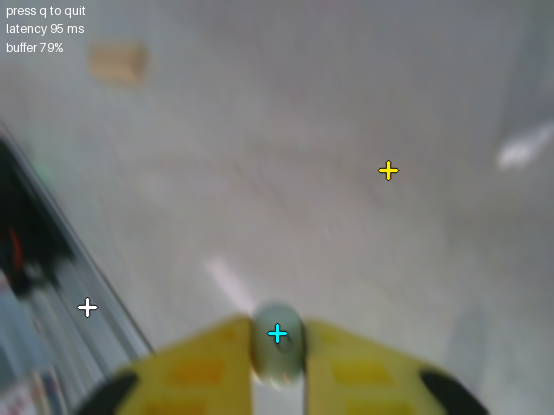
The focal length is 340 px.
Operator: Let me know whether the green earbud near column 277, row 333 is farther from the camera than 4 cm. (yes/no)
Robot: yes
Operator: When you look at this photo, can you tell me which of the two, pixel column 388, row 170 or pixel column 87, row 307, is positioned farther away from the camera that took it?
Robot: pixel column 87, row 307
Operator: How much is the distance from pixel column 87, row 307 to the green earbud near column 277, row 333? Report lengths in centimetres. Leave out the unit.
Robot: 27
